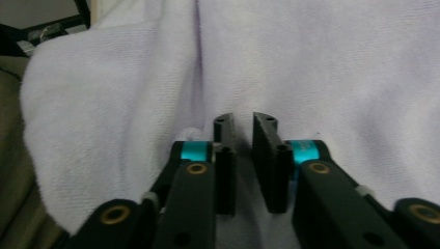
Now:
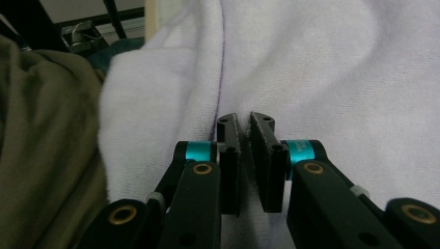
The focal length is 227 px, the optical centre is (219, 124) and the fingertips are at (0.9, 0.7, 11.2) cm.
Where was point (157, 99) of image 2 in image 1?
[98, 89]
